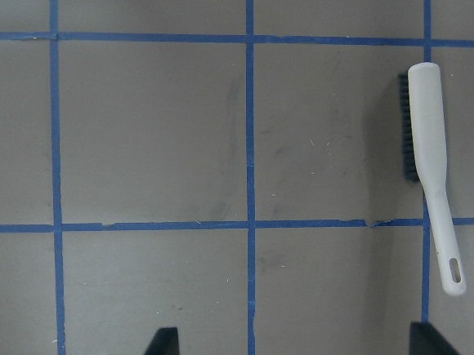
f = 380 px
### The white brush handle @ <426, 98> — depth?
45.4 centimeters

### is the white brush handle @ <426, 98> more right than the gripper fingers
(Y/N)
Y

